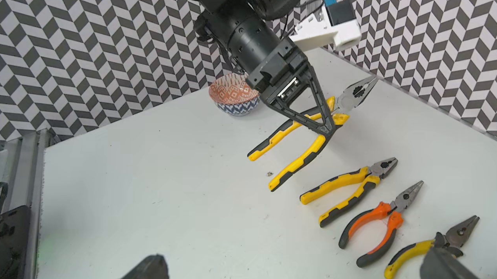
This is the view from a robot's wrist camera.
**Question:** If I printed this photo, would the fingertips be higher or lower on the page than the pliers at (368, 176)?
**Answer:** lower

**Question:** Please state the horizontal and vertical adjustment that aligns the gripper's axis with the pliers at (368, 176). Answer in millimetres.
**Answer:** 143 mm to the right, 184 mm down

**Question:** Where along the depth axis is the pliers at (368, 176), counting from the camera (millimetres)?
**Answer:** 416 mm

